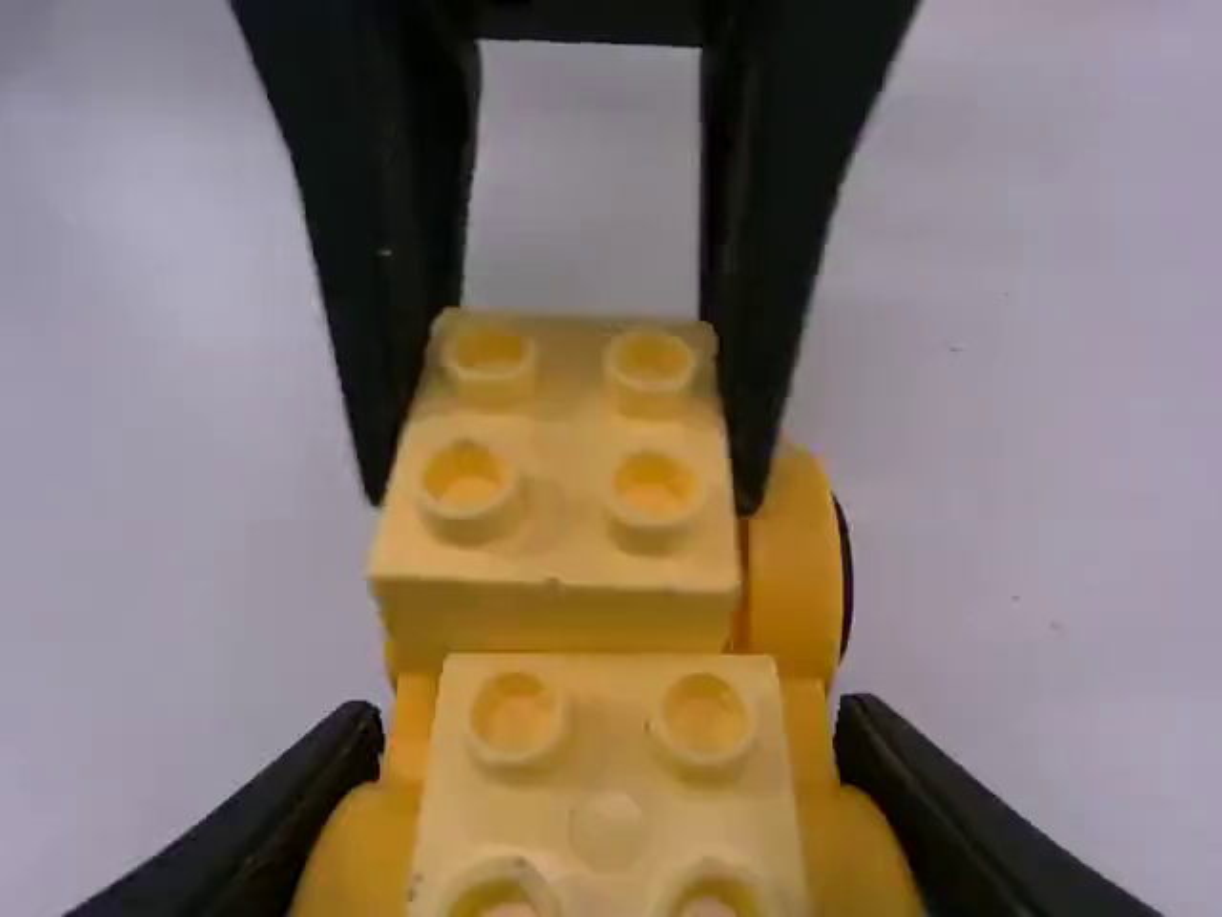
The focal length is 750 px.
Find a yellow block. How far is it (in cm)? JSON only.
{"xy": [600, 784], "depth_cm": 6.3}
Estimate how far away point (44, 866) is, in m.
0.096
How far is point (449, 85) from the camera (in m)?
0.101
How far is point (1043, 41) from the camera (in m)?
0.268
